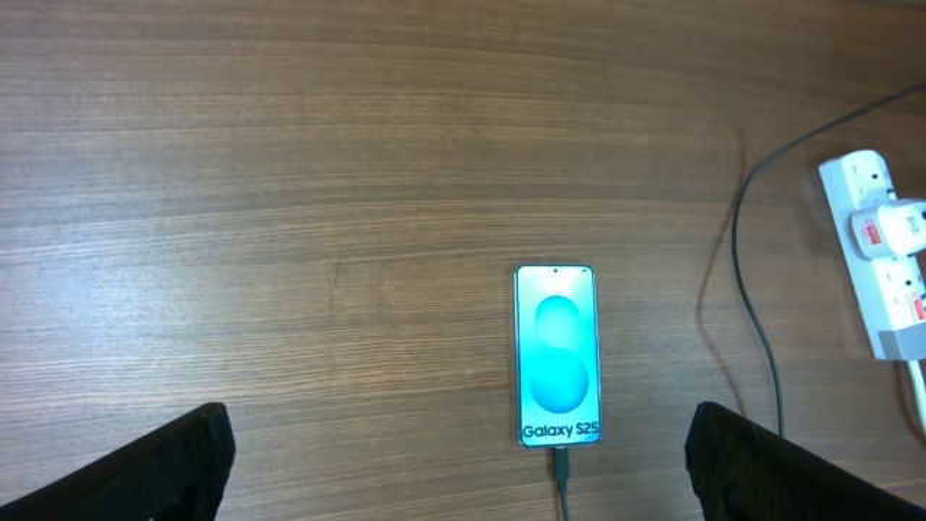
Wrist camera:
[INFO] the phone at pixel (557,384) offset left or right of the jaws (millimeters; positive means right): 76
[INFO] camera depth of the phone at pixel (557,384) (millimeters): 381
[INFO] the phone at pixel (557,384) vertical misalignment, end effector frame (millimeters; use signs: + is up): -184
